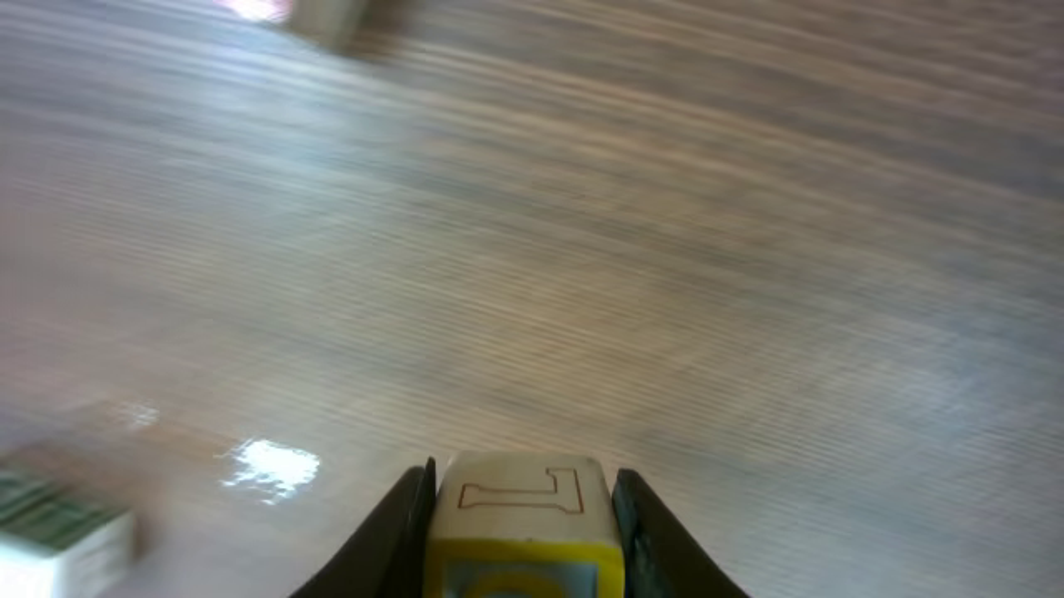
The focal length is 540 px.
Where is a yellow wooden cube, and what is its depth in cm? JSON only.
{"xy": [522, 530], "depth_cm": 7.5}
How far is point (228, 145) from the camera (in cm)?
16.7
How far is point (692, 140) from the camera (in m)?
0.148
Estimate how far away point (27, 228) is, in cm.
18.4
